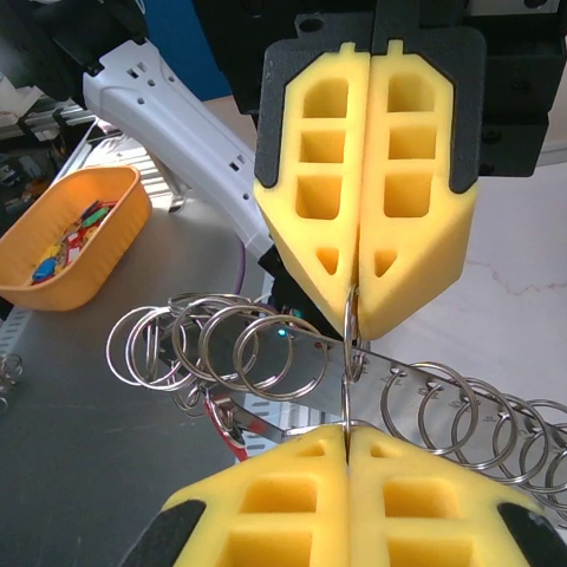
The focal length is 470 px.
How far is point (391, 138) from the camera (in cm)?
10.6
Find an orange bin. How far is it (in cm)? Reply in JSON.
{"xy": [8, 265], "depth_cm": 64.1}
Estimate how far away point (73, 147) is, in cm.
108.8
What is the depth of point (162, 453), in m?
0.449
